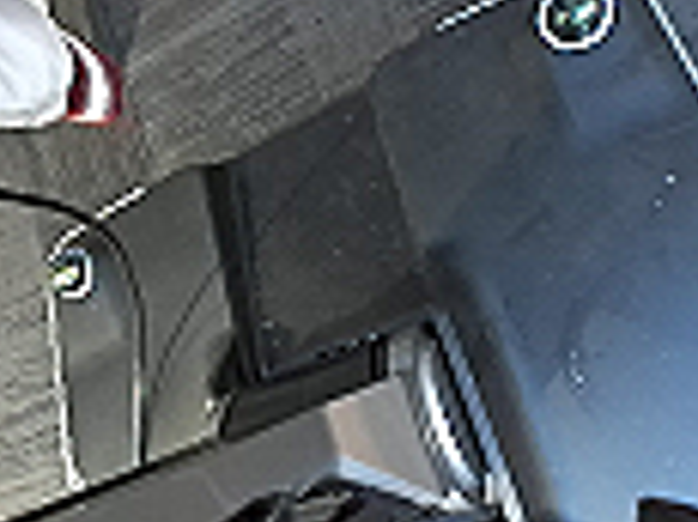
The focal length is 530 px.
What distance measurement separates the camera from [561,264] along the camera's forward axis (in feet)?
1.34

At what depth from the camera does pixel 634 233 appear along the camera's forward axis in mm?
380

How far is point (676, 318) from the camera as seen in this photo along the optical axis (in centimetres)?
36.2

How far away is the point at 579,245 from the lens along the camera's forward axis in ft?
1.32

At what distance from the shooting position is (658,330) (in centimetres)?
36.8

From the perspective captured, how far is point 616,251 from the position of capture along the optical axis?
38.9cm

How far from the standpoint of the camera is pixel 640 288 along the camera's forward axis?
1.236 ft
